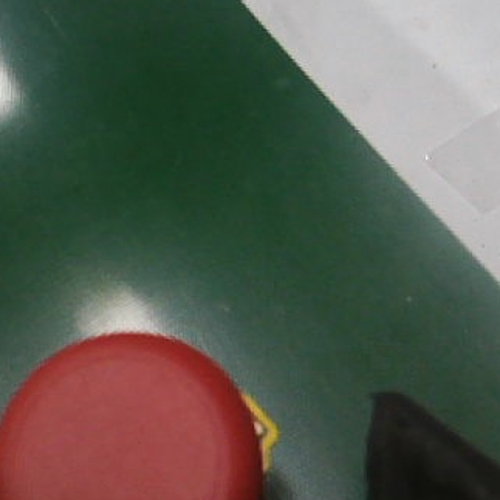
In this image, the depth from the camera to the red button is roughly 10.1 centimeters.
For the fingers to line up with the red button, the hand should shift 0.8 centimeters left.
